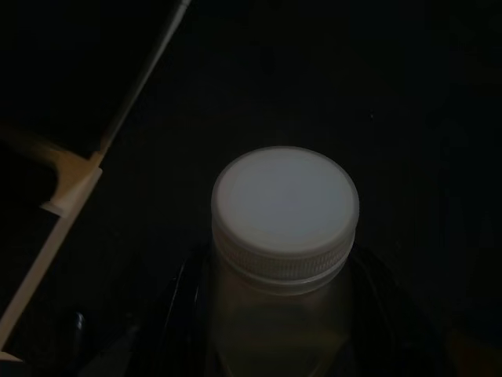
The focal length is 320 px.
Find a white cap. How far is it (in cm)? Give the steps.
Location: (283, 209)
Opposite edges: (212, 221), (357, 221)
Span in the image = 357 - 212 = 145 px
Actual span: about 3.3 cm
Distance = focal length * actual span / span in the image = 320 * 3.3 / 145 = 7.3 cm
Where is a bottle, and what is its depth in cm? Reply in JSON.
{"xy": [278, 260], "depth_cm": 6.3}
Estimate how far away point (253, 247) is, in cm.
6.4
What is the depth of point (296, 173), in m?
0.080
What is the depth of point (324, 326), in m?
0.077
